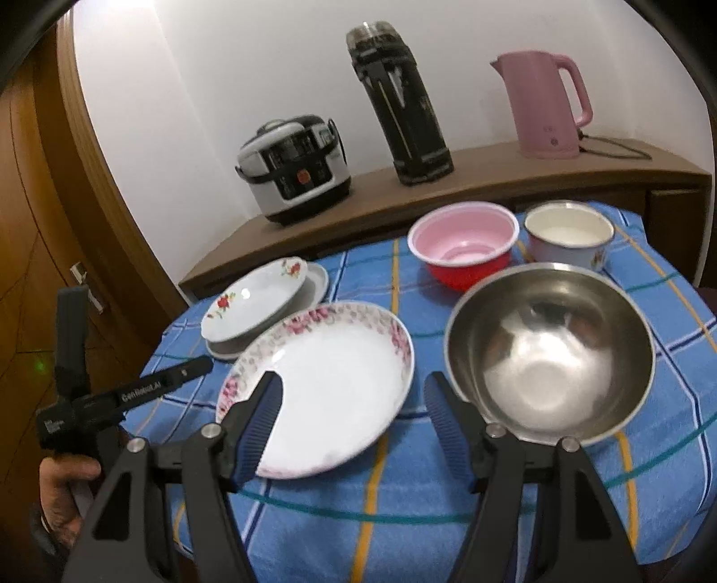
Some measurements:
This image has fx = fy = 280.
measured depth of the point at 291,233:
48 centimeters
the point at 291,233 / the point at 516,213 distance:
39 centimeters
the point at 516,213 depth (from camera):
36 centimeters
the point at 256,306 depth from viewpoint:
40 centimeters
